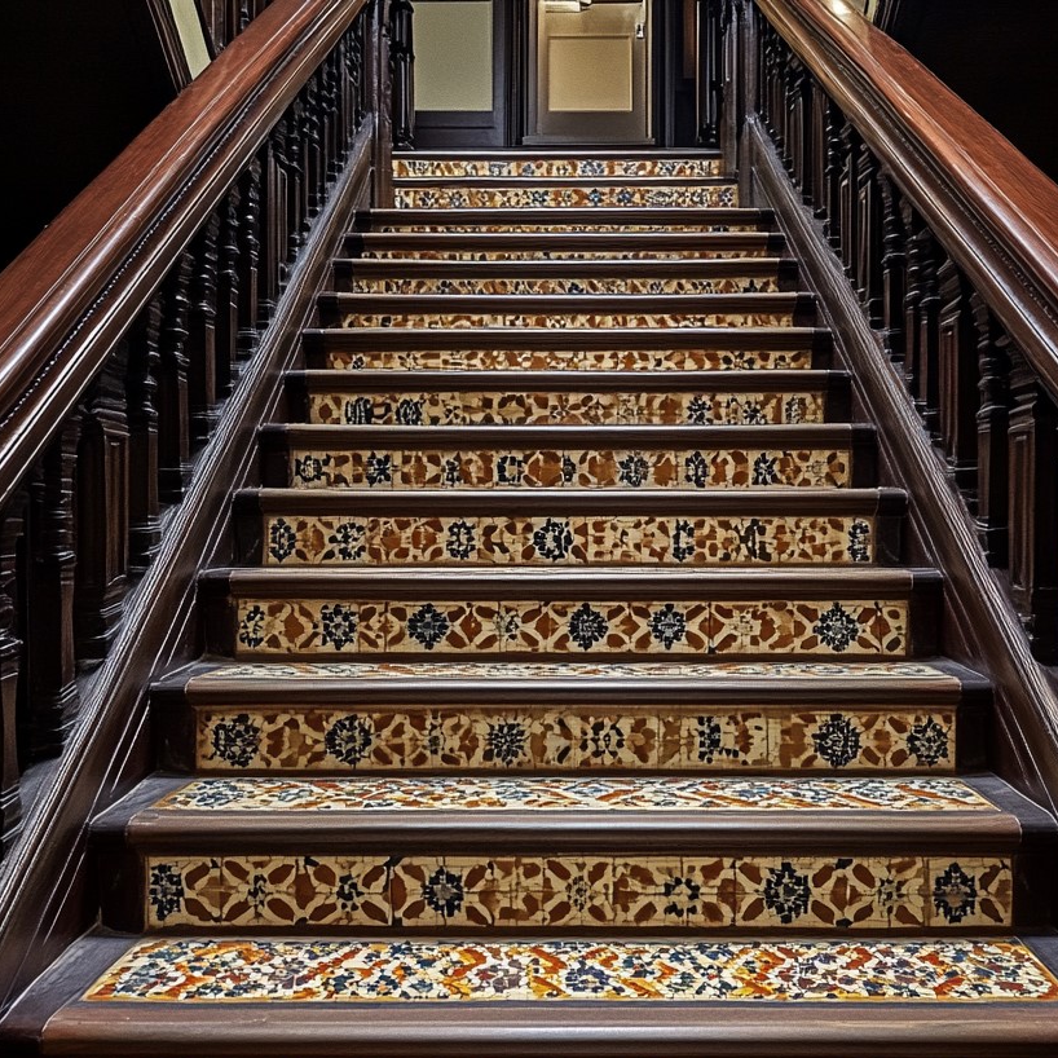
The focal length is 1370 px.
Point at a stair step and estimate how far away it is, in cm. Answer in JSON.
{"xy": [574, 854], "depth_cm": 215.0}
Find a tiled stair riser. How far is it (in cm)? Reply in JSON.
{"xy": [583, 889], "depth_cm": 215.6}
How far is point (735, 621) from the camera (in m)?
2.728
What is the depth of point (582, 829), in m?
2.145
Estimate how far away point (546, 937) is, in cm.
214.1
